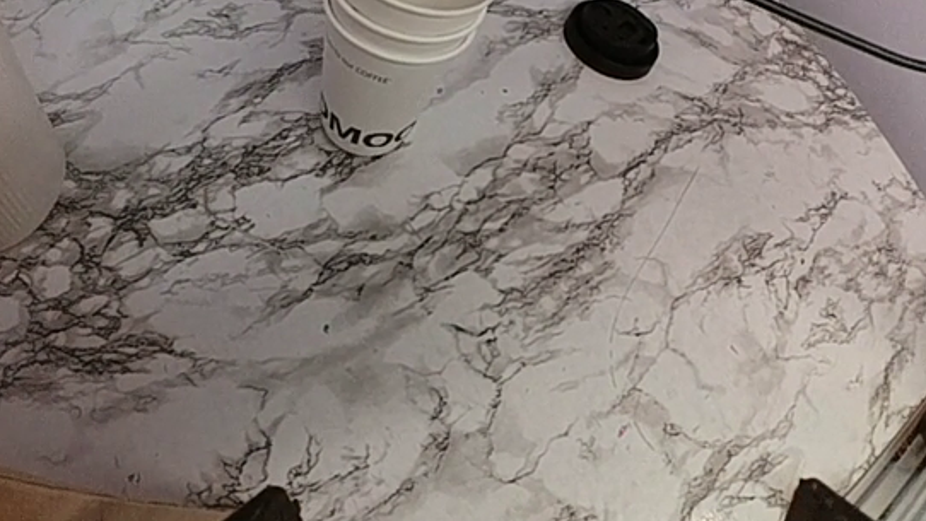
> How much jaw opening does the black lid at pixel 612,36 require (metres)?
0.09 m
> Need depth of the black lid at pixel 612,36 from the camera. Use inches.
19 in
